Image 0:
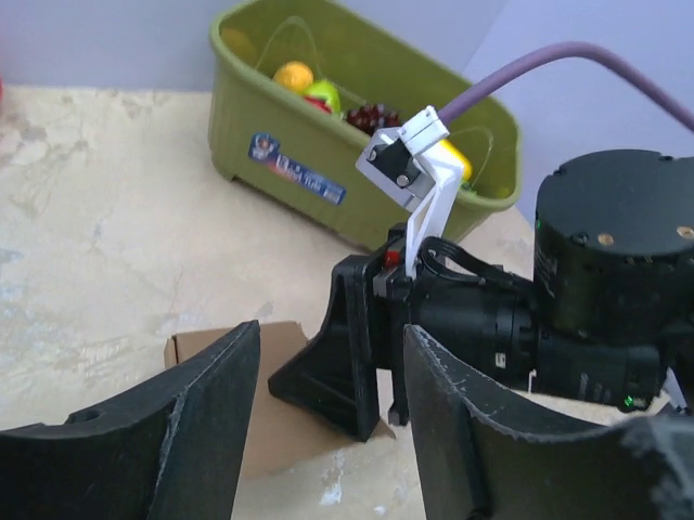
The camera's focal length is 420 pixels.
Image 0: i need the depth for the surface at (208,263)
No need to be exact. 46 centimeters
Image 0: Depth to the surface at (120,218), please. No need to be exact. 45 centimeters
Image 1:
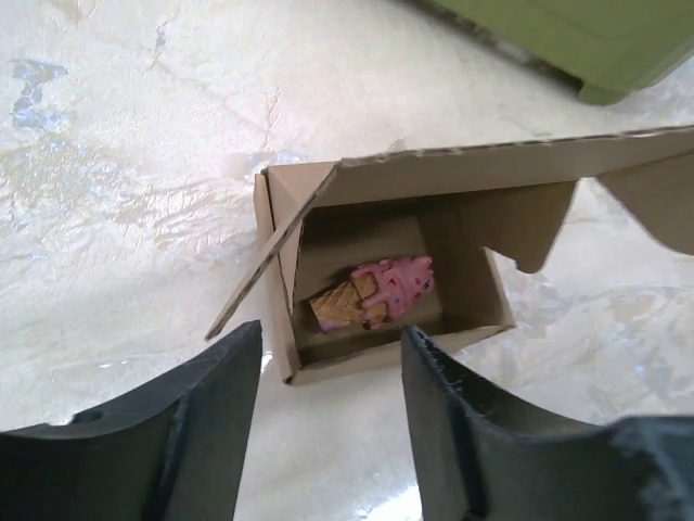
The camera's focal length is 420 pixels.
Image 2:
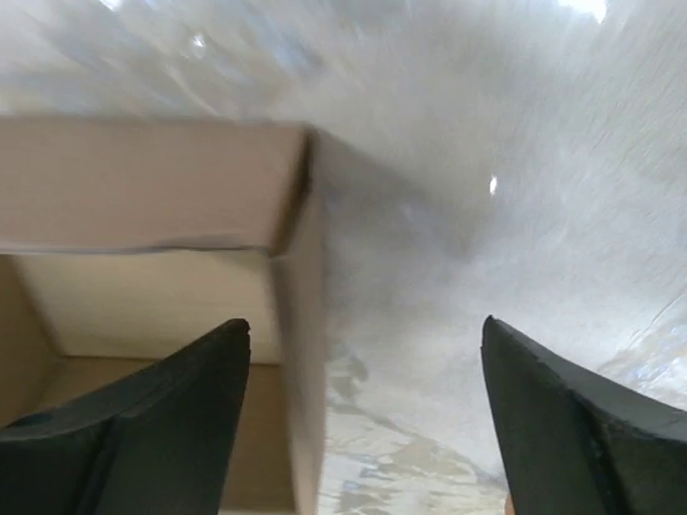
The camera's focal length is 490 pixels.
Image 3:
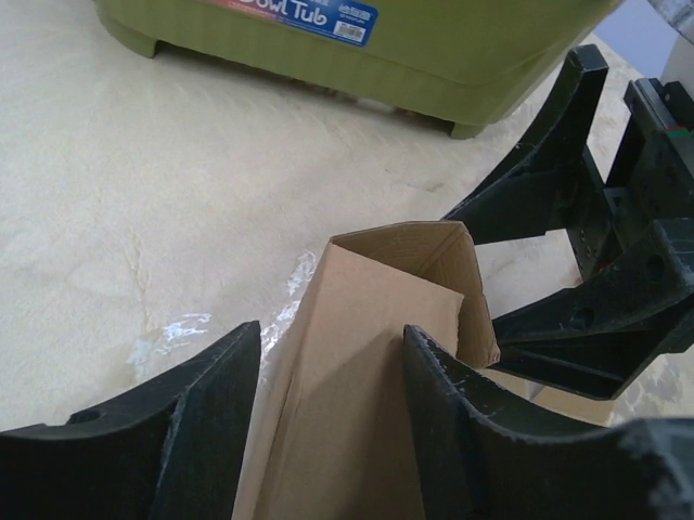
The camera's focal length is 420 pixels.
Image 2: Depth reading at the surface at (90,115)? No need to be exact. 14 centimeters
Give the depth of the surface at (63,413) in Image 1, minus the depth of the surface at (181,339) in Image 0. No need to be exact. -12 centimeters
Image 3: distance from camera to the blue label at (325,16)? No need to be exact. 25 centimeters
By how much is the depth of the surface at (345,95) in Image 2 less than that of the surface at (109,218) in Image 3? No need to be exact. 11 centimeters
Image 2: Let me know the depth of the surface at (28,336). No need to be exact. 18 centimeters
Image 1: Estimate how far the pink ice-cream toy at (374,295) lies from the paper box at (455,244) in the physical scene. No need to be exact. 6 centimeters
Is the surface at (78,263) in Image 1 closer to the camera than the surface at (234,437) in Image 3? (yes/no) no
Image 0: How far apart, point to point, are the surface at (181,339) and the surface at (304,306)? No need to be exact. 17 centimeters
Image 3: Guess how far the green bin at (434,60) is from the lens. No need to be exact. 28 centimeters
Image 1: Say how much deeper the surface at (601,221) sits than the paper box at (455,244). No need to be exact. 8 centimeters
